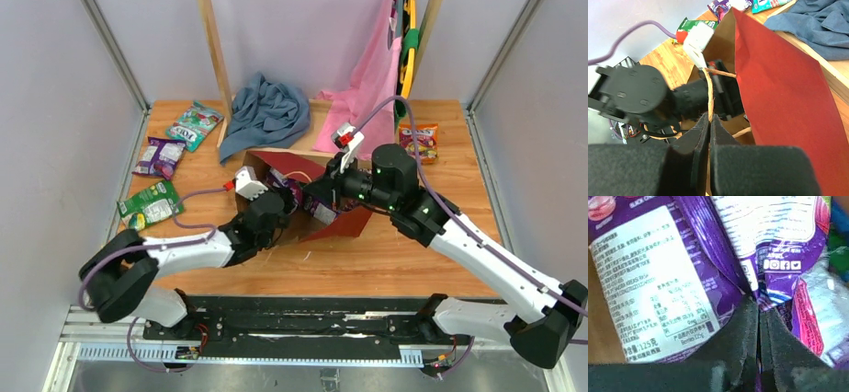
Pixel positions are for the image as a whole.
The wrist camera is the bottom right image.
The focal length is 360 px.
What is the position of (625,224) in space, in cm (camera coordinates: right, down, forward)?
(-3.7, -2.8, 14.4)

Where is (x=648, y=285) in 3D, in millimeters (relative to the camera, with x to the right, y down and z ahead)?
(-26, -4, 140)

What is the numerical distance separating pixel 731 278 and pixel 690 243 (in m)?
0.021

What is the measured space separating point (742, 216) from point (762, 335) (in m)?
0.046

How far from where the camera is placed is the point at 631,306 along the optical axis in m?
0.143

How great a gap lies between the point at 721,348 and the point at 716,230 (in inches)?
2.10

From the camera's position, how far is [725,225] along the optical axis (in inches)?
5.08

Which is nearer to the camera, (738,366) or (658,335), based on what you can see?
(738,366)

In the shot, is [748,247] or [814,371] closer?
[814,371]

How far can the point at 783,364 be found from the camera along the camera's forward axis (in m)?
0.082

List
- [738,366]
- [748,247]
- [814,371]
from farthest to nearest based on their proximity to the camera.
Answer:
[748,247]
[738,366]
[814,371]

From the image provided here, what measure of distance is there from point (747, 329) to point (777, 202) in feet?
0.166

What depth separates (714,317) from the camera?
13.4 centimetres

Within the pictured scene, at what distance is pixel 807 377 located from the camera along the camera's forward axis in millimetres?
34

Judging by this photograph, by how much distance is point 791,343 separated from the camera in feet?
0.317

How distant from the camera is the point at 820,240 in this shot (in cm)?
13.1

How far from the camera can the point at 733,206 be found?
0.128 m

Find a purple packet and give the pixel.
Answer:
[647,252]
